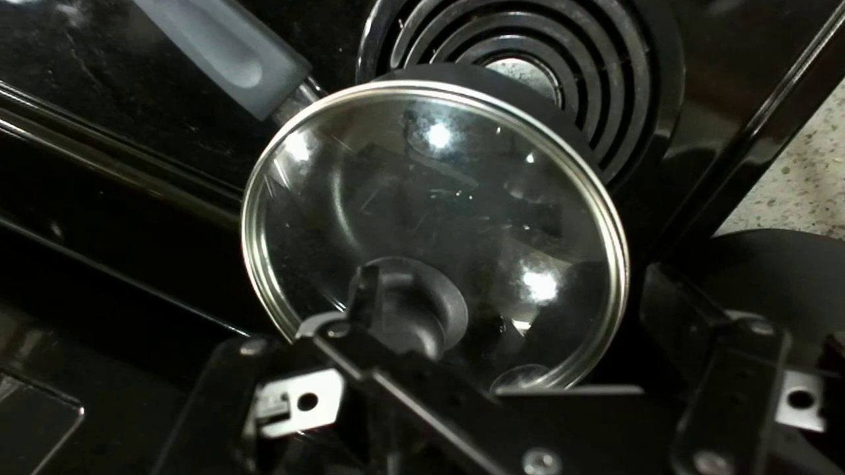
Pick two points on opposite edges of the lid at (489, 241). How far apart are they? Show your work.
Real span ≈ 17.9 cm
Endpoints: (249, 182), (627, 275)
Span in pixels = √((627 - 249)² + (275 - 182)²) = 389 px
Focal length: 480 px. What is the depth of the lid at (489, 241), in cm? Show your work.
Depth = focal length × real span / span in pixels = 480 × 17.9 / 389 = 22.1 cm
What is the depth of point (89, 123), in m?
0.37
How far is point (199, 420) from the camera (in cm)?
8.7
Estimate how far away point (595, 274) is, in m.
0.22
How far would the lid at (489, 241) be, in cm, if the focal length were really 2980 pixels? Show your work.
Depth = focal length × real span / span in pixels = 2980 × 17.9 / 389 = 137.1 cm
